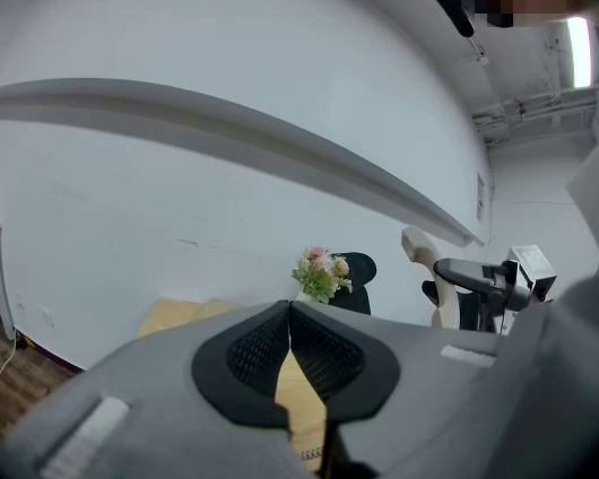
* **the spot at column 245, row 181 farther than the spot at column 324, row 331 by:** 579 mm
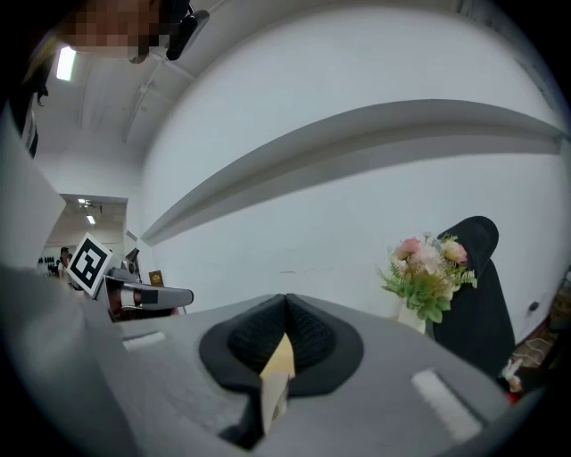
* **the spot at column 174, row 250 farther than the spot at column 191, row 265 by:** 154 mm
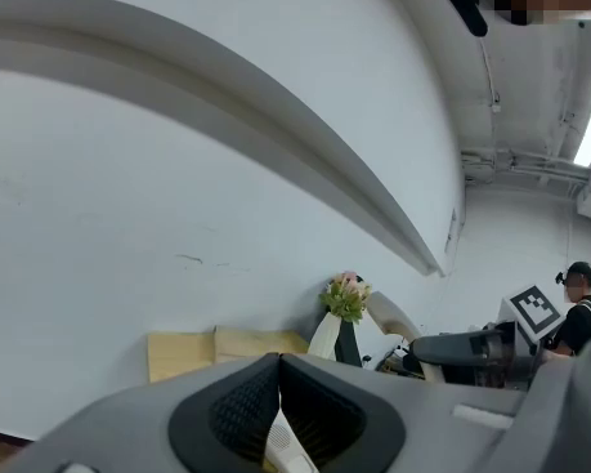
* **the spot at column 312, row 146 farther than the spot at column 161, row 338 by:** 275 mm
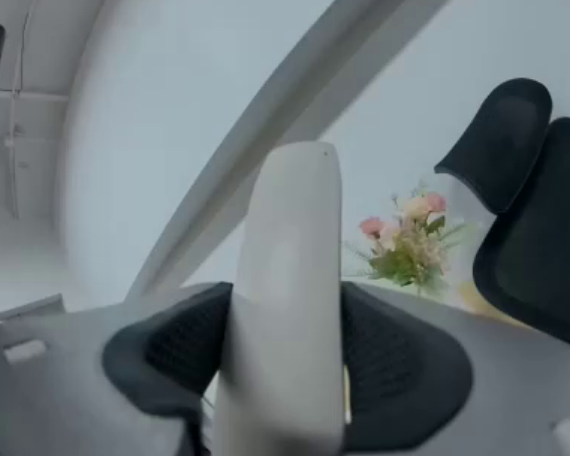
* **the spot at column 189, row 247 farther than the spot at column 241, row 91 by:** 537 mm
